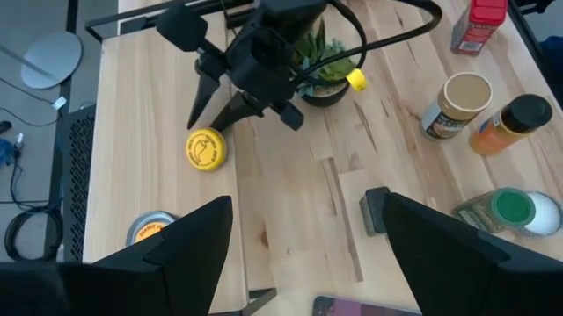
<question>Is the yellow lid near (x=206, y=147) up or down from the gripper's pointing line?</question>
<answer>down</answer>
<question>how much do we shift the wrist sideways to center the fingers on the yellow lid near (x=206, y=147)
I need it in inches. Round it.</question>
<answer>left 4 inches</answer>
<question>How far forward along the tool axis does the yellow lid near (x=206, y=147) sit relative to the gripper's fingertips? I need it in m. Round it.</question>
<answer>0.22 metres</answer>
